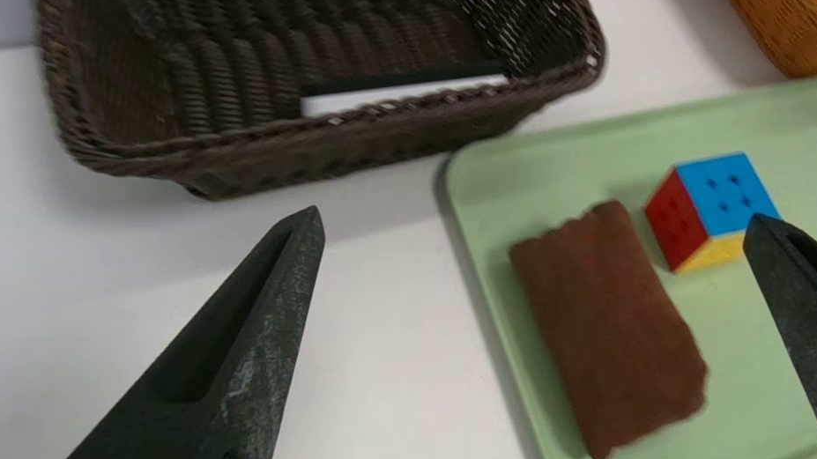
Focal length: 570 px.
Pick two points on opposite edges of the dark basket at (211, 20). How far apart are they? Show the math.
Real size ≈ 29.6 cm
Edges: (44, 61), (603, 61)
Size in pixels = 603 - 44 = 559 px
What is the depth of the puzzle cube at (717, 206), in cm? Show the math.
Real size ≈ 7.5 cm
Edges: (655, 234), (762, 186)
Size in pixels = sqrt((762 - 655)^2 + (234 - 186)^2) = 117 px
Depth = focal length * real size / size in pixels = 570 * 7.5 / 117 = 36.5 cm
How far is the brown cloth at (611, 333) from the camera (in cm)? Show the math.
Real size ≈ 12.1 cm
Edges: (561, 227), (656, 428)
Size in pixels = sqrt((656 - 561)^2 + (428 - 227)^2) = 222 px
Depth = focal length * real size / size in pixels = 570 * 12.1 / 222 = 31.1 cm
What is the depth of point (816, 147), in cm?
46.8
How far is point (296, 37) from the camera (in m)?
0.427
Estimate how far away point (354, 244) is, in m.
0.370
